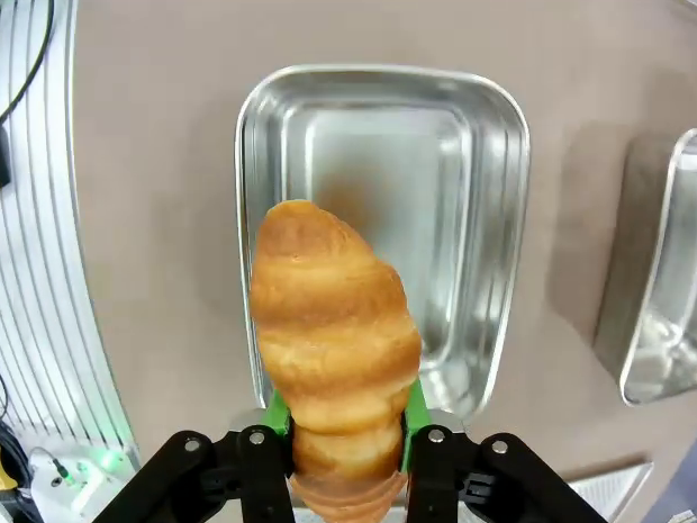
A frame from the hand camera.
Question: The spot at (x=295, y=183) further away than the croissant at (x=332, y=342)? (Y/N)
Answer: Y

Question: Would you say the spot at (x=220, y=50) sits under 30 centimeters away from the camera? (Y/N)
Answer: Y

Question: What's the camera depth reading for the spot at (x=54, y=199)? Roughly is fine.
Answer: It's about 36 centimeters away.

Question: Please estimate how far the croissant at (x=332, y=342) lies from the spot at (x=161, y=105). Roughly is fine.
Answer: About 18 centimeters apart.

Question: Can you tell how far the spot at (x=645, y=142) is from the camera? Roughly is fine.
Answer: It's roughly 20 centimeters from the lens.

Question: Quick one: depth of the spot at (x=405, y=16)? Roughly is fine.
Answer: Maybe 19 centimeters.

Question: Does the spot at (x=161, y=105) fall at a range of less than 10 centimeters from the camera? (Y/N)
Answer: N

